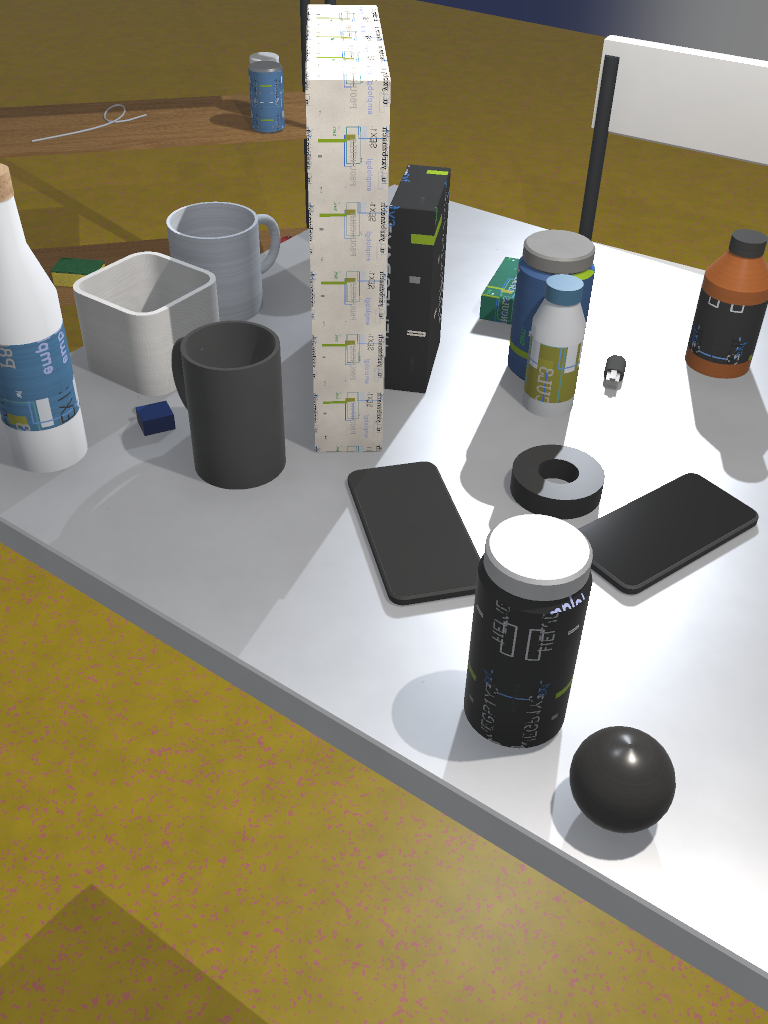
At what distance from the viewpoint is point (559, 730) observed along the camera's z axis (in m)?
0.618

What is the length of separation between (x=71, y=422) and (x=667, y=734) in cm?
49.7

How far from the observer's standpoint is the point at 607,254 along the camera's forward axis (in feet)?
3.728

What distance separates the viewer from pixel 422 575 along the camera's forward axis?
710 mm

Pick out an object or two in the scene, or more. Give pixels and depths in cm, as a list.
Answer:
- mug (232, 402): 74.3 cm
- jar (526, 629): 53.8 cm

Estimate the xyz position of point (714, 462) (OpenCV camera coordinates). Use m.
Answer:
(0.271, -0.041, 0.835)

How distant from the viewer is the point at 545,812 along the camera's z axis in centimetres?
57.3

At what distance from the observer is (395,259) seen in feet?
2.726

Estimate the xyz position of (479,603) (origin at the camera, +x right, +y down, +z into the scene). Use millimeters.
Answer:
(52, 50, 556)

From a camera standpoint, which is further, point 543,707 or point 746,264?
point 746,264

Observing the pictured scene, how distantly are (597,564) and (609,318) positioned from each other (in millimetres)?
384

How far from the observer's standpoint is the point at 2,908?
1.423 meters

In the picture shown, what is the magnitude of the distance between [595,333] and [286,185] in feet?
8.840

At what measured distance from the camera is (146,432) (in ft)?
2.774

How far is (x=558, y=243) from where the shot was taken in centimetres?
86.4

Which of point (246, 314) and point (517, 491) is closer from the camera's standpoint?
point (517, 491)

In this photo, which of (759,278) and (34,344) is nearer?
(34,344)

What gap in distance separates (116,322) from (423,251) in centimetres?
26.6
